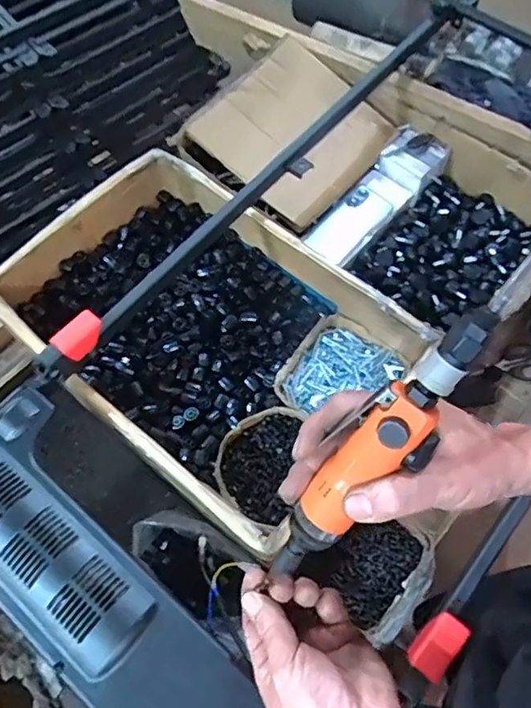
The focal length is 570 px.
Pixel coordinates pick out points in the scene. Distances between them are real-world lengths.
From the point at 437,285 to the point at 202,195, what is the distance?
1.279ft

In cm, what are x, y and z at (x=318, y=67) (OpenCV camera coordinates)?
(9.1, -49.3, 97.8)

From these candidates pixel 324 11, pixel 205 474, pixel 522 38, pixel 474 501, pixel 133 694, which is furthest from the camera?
pixel 324 11

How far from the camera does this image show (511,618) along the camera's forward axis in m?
0.51

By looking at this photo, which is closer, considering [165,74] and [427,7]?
[427,7]

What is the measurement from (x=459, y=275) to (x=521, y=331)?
0.15 meters

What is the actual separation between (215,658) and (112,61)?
1922mm

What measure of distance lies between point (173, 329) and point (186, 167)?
242 mm

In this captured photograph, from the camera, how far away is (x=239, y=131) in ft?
3.18

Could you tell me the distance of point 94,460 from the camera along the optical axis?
0.85 metres

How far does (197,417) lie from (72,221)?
337 millimetres

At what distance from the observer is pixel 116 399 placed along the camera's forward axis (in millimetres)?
789

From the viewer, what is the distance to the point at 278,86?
98.6 cm

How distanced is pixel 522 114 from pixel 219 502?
0.74 metres

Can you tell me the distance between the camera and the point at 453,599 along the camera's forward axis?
1.784ft

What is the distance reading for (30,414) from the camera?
0.61 m

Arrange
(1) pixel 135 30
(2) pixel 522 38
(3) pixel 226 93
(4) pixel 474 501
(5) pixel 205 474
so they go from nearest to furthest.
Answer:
(4) pixel 474 501
(5) pixel 205 474
(2) pixel 522 38
(3) pixel 226 93
(1) pixel 135 30

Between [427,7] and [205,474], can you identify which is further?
[427,7]

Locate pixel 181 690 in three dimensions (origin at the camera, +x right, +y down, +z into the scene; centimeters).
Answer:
(-7.3, 29.6, 50.0)

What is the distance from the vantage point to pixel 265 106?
98.5 centimetres

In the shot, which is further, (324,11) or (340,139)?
(324,11)

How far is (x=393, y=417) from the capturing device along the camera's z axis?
1.168ft

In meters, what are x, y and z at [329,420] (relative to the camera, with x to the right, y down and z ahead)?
(0.044, 0.045, 0.391)
